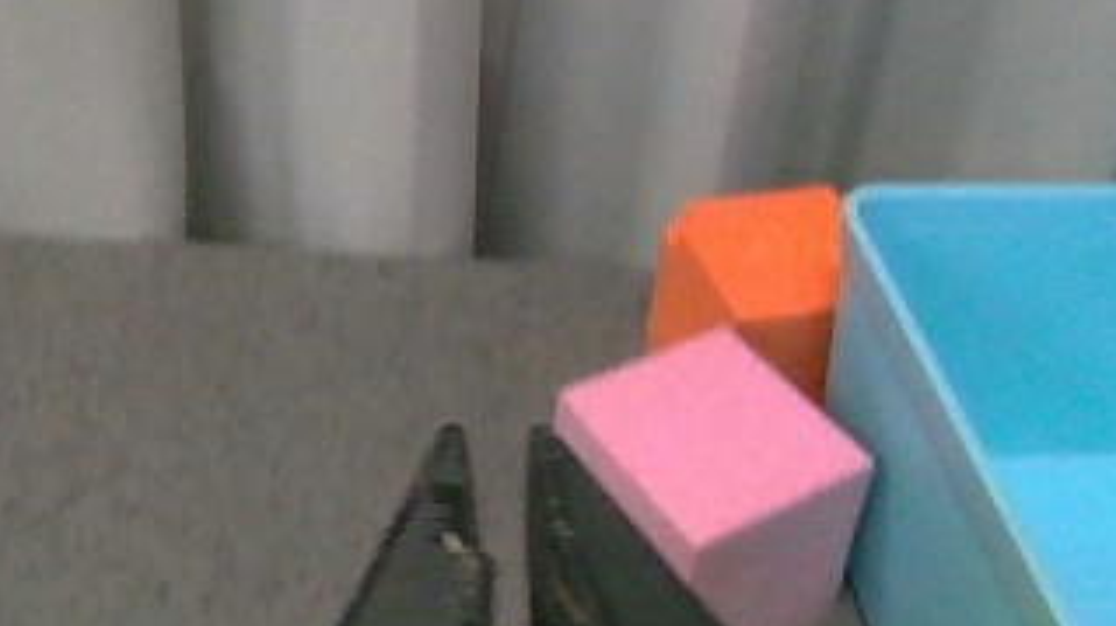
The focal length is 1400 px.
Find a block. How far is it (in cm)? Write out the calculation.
Pixel: (736, 473)
Endpoints: (630, 362), (839, 589)
Size in pixels = √((839 - 630)² + (589 - 362)²) = 309 px
Real size ≈ 8.1 cm
Distance = focal length · real size / size in pixels = 1400 · 8.1 / 309 = 36.7 cm
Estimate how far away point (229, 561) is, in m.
0.41
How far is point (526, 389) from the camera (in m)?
0.47
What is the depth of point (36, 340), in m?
0.49
